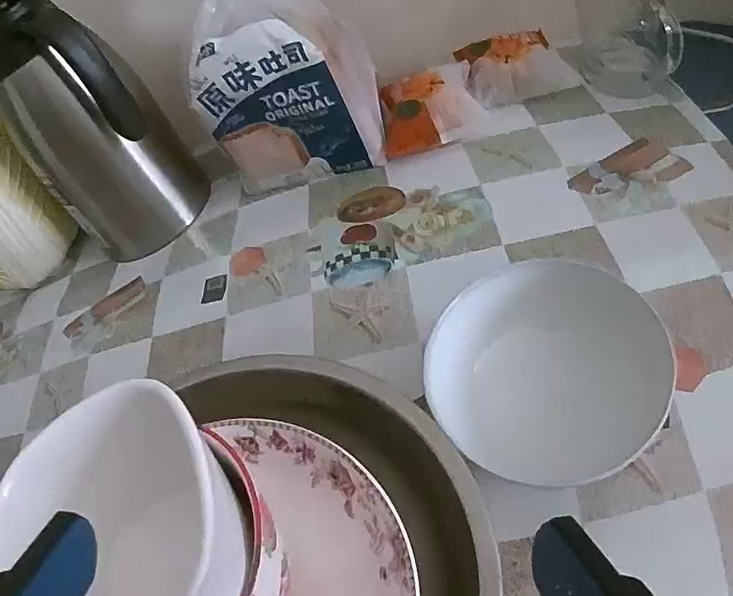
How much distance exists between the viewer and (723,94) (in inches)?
14.67

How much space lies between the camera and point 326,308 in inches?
13.70

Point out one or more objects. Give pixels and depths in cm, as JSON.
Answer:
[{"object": "steel basin", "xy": [459, 513], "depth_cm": 18.5}]

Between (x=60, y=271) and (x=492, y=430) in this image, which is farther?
(x=60, y=271)

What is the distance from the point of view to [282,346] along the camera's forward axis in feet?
1.111

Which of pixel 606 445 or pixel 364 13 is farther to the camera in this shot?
pixel 364 13

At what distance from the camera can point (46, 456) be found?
18.1 cm

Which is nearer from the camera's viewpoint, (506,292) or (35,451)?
(35,451)

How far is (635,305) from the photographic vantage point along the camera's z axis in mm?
226

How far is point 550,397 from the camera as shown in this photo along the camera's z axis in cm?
24.1

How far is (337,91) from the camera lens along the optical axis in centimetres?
36.6

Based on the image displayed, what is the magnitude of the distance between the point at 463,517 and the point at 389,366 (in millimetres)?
131

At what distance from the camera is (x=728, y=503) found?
0.198m

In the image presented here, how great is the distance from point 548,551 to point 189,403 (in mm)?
209

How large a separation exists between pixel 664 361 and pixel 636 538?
8.4 centimetres

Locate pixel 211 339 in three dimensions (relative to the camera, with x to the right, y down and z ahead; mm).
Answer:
(-110, 29, 361)

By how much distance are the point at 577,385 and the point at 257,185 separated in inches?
12.37

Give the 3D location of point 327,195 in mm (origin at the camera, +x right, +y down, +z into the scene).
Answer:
(-30, -84, 422)
